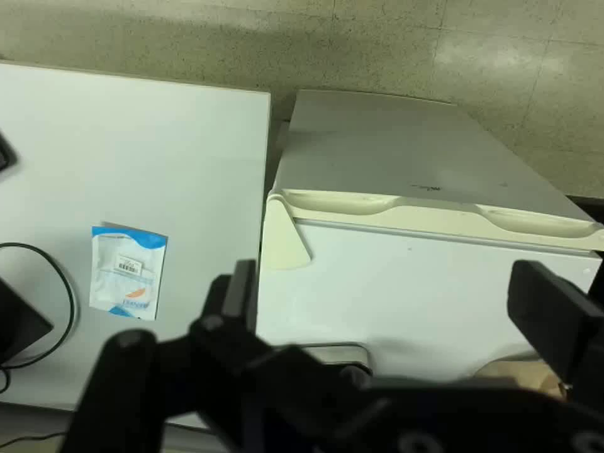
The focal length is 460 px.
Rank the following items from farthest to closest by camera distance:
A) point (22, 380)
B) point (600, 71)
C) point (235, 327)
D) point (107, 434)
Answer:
point (600, 71) > point (22, 380) > point (235, 327) > point (107, 434)

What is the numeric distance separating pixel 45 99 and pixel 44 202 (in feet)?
0.62

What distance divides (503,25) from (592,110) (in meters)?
0.38

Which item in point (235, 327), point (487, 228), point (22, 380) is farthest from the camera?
point (22, 380)

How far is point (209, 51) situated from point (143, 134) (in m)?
0.69

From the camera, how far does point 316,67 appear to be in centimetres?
136.0

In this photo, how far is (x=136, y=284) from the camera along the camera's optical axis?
89.6cm

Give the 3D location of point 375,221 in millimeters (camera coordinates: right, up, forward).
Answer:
(102, 7, 638)

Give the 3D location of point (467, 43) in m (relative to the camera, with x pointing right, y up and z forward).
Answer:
(0.465, 0.515, 1.308)

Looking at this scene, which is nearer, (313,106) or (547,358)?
(547,358)

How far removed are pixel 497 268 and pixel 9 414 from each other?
112.7 cm

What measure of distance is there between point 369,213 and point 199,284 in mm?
398

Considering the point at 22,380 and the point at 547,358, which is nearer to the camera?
the point at 547,358

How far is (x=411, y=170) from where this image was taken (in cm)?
76.3

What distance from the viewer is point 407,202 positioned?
636 mm

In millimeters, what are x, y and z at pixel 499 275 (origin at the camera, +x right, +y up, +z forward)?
(281, -69, 658)

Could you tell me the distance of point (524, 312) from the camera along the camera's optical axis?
0.15 m

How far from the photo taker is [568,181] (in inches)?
57.28

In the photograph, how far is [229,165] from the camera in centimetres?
77.8

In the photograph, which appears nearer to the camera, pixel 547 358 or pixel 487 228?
pixel 547 358

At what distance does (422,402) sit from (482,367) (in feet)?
2.34

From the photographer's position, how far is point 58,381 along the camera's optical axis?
1032mm

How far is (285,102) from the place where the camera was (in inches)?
55.50
